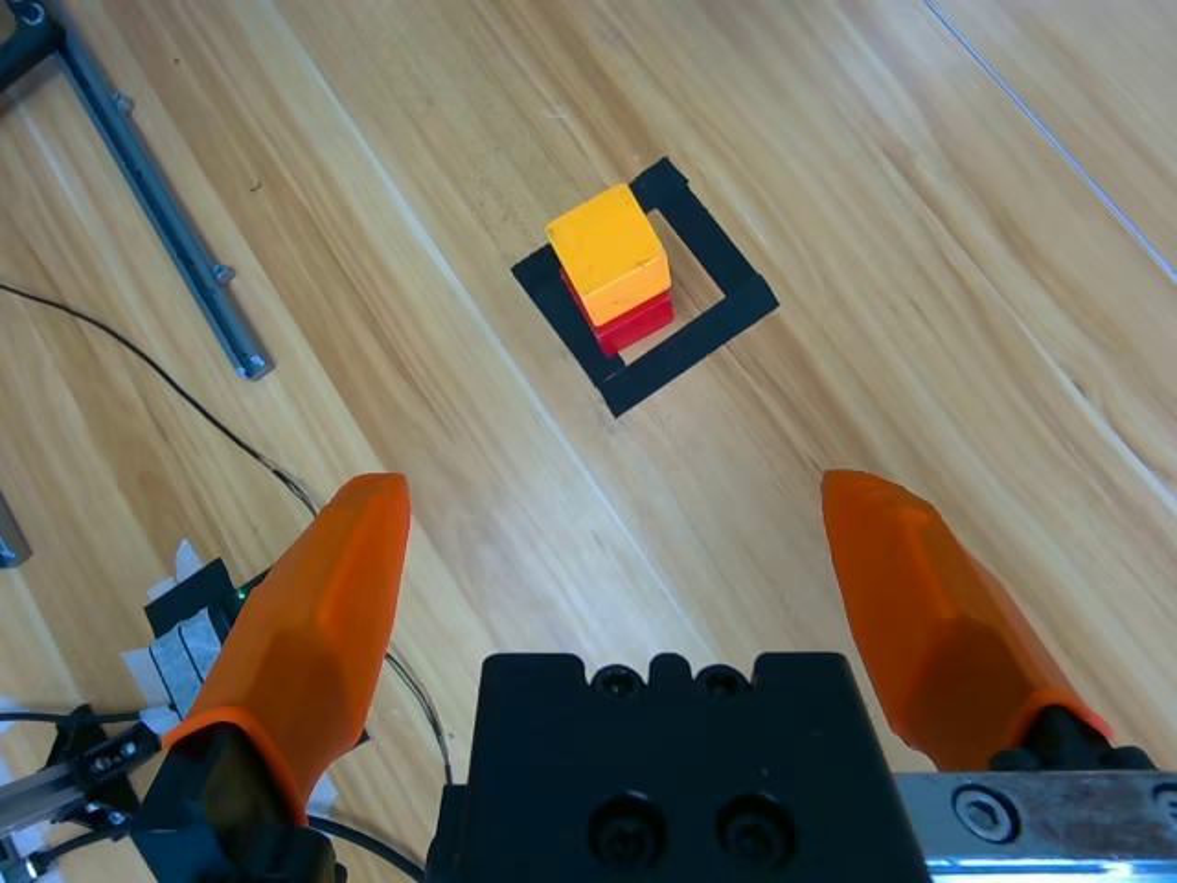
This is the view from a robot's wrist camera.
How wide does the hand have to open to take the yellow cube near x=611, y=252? 41 millimetres
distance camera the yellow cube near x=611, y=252 302 millimetres
